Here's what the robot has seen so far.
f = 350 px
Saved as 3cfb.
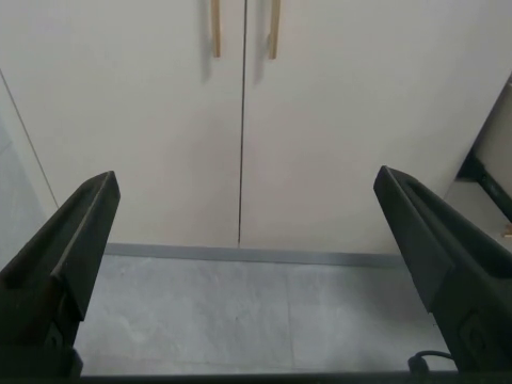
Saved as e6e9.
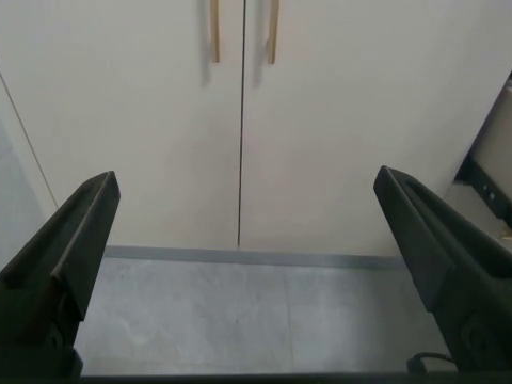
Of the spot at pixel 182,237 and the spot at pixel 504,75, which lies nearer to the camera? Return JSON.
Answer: {"value": "spot at pixel 504,75"}
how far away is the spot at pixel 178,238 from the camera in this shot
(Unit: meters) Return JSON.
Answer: {"value_m": 0.796}
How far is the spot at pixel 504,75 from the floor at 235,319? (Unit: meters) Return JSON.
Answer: {"value_m": 0.694}
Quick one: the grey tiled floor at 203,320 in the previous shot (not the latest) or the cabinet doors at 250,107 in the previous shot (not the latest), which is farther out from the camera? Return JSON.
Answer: {"value": "grey tiled floor"}
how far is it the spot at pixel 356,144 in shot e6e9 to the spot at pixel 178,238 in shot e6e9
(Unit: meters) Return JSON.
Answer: {"value_m": 0.440}
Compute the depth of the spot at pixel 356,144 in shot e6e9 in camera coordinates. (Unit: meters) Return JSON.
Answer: {"value_m": 0.641}
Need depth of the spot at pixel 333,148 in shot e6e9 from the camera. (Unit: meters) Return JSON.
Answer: {"value_m": 0.647}
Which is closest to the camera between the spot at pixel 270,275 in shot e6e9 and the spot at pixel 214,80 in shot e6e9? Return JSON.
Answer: {"value": "spot at pixel 214,80 in shot e6e9"}
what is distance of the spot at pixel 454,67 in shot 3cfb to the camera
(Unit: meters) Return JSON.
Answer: {"value_m": 0.554}
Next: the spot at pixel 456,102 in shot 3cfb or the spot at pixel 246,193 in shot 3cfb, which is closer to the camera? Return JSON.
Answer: {"value": "spot at pixel 456,102 in shot 3cfb"}
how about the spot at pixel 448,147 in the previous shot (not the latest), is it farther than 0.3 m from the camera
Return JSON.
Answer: {"value": true}
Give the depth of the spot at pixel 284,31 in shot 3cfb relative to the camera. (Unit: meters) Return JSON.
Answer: {"value_m": 0.514}
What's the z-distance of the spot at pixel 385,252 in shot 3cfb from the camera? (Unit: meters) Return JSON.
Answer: {"value_m": 0.832}
